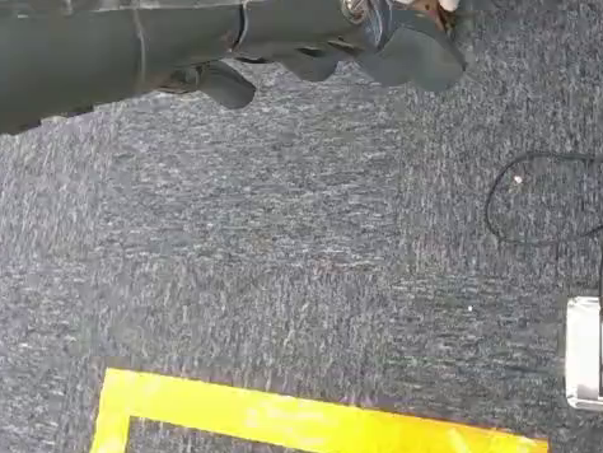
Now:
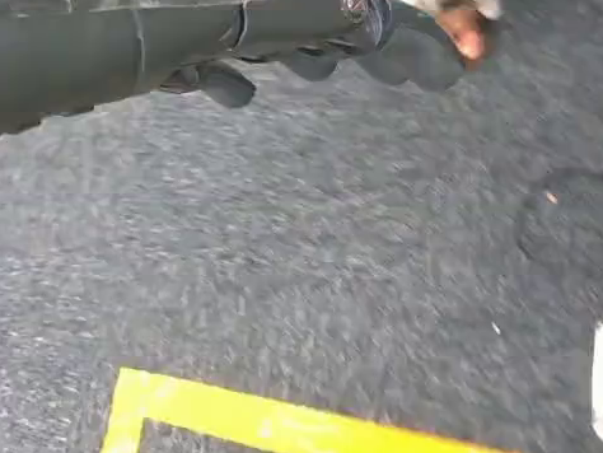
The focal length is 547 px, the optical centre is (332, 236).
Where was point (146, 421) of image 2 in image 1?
[133, 420]
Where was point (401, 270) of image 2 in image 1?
[376, 257]
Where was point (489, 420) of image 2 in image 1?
[466, 397]
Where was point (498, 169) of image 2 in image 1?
[465, 155]
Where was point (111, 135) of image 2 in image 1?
[86, 140]
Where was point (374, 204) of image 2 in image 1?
[348, 194]
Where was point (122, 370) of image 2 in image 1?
[108, 371]
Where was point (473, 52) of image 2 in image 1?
hidden
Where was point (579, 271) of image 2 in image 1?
[546, 248]
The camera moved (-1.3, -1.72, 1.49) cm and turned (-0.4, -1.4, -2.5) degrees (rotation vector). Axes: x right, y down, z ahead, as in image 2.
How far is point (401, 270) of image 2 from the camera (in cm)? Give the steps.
In image 1: (376, 257)
Lens distortion: small
Corrected for the turn = (376, 257) rotated by (0.4, 1.4, 2.5) degrees = (389, 255)
Shift in y = 255 - 270 = -15 px
Pixels from centre = 255 - 236 = 19 px
Depth = (focal length * move down - pixels from centre * move ahead) / shift = (547 * (-1.72) - 19 * 1.49) / (-15) = (-940.84 - 28.31) / (-15) = -969.15 / (-15) = 64.6 cm
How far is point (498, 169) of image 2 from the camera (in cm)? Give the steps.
In image 1: (465, 155)
Lens distortion: small
Corrected for the turn = (465, 155) rotated by (0.4, 1.4, 2.5) degrees = (483, 157)
Shift in x = 483 - 498 = -15 px
Pixels from centre = 483 - 332 = 151 px
Depth = (focal length * move right - pixels from centre * move ahead) / shift = (547 * (-1.3) - 151 * 1.49) / (-15) = (-711.1 - 224.99) / (-15) = -936.09 / (-15) = 62.4 cm
